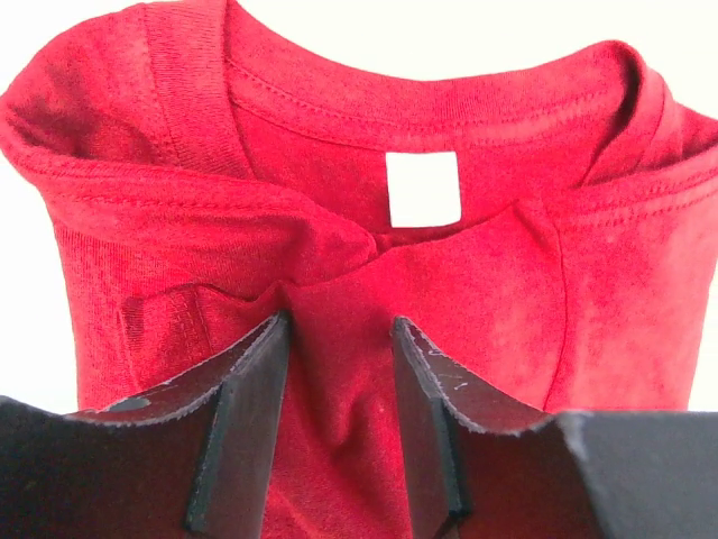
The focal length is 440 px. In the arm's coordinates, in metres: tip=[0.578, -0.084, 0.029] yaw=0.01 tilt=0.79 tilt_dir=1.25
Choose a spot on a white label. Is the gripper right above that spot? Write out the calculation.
White label: at (424, 197)
Spot straight below the gripper: (336, 321)
Error right in the image ≈ 0.035 m
Error up in the image ≈ 0.043 m
Image right, in the arm's axes = (cos(yaw), sin(yaw)) = (cos(0.01), sin(0.01)) = (1.000, 0.010)
Image up, in the arm's axes = (-sin(yaw), cos(yaw)) = (-0.010, 1.000)
Move = error right · image right + error up · image up = 0.035 · (1.000, 0.010) + 0.043 · (-0.010, 1.000) = (0.035, 0.043) m
Target = tip + move = (0.578, -0.084) + (0.035, 0.043) = (0.613, -0.041) m
Distance to move = √(0.035² + 0.043²) = 0.055 m
Lined up (within 0.02 m)? 0.055 ≥ 0.02, so no
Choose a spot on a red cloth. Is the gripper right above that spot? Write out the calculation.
Red cloth: at (203, 156)
Spot straight below the gripper: (336, 321)
Error right in the image ≈ -0.042 m
Error up in the image ≈ 0.054 m
Image right, in the arm's axes = (cos(yaw), sin(yaw)) = (cos(0.01), sin(0.01)) = (1.000, 0.010)
Image up, in the arm's axes = (-sin(yaw), cos(yaw)) = (-0.010, 1.000)
Move = error right · image right + error up · image up = -0.042 · (1.000, 0.010) + 0.054 · (-0.010, 1.000) = (-0.043, 0.054) m
Target = tip + move = (0.578, -0.084) + (-0.043, 0.054) = (0.535, -0.030) m
Distance to move = √((-0.043)² + 0.054²) = 0.069 m
Lined up (within 0.02 m)? 0.069 ≥ 0.02, so no
